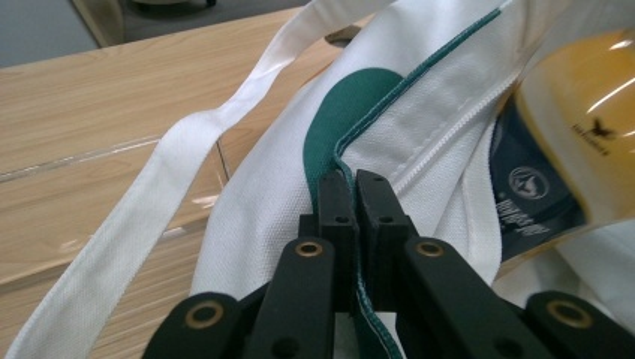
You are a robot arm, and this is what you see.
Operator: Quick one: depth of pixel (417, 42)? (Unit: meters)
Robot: 0.15m
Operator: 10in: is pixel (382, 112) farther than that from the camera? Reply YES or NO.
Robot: NO
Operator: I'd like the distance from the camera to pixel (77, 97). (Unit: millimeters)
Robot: 305mm
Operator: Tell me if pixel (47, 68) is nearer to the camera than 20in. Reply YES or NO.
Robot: YES
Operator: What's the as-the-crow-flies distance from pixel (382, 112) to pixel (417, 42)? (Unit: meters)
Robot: 0.05m
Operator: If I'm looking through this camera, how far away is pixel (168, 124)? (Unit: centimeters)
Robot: 28cm
